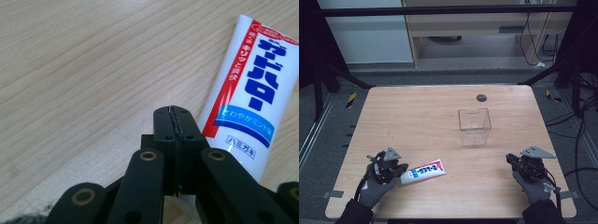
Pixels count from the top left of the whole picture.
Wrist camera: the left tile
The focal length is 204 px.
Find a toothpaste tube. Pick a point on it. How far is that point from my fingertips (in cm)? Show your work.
Where the fingertips would meet: at (165, 125), depth ≈ 11.4 cm
Toothpaste tube: at (249, 88), depth ≈ 12.7 cm
Forward = object depth - fingertip depth = 12.7 - 11.4 = 1.3 cm
Right of the fingertips ≈ 5.4 cm
Down from the fingertips ≈ -2.3 cm
Straight-line distance = sqrt(forward^2 + right^2 + down^2) = sqrt(1.3^2 + 5.4^2 + (-2.3)^2) = 6.0 cm
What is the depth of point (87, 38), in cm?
16.2
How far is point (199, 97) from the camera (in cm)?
14.5
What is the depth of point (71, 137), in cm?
13.2
